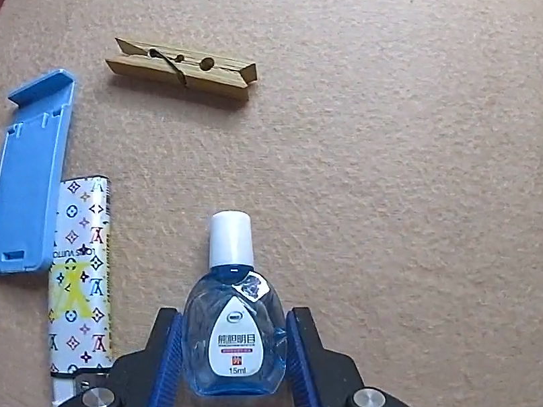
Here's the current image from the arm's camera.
A person stands across from the camera looking straight at it. To that person, is the eye-drop bottle located at <234, 331> on the right or left side of the patterned lighter? Format: JSON Answer: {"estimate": "left"}
In this photo, which edge of the eye-drop bottle located at <234, 331> faces toward the patterned lighter: left or right? Format: JSON Answer: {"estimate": "left"}
